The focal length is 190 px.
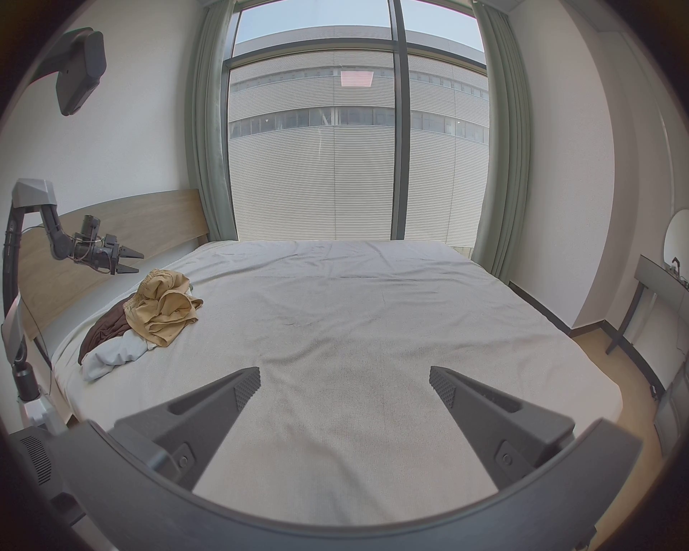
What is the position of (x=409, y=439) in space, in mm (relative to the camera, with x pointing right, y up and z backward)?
(104, -258, -224)

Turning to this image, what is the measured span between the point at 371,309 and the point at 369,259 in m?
0.45

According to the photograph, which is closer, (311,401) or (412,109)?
(311,401)

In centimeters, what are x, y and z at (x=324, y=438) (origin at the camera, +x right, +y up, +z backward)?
(-3.1, -25.9, -23.7)

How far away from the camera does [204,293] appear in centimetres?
64.9

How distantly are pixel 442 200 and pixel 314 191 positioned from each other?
1.03 m

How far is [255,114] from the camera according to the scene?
1141 mm

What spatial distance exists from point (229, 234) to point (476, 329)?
1.74 m

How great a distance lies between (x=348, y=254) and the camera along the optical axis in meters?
1.06

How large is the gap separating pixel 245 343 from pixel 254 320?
97 mm

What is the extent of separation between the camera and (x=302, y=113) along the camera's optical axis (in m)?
1.16

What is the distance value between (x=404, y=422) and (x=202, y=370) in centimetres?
44.0

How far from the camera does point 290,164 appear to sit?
4.361 ft

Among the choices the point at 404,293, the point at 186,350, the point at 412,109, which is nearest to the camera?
the point at 186,350

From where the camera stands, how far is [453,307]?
561mm

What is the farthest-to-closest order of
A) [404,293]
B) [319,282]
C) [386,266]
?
[386,266]
[319,282]
[404,293]

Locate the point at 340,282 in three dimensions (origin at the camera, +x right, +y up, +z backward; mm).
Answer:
(-14, -25, -740)

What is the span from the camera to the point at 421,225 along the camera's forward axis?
140.0 centimetres

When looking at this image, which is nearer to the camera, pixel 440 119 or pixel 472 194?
pixel 440 119

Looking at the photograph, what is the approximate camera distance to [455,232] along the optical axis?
4.604 ft

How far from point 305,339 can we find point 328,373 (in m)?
0.12

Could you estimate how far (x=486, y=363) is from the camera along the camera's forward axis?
33.9 cm

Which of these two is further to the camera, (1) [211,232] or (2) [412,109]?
(1) [211,232]
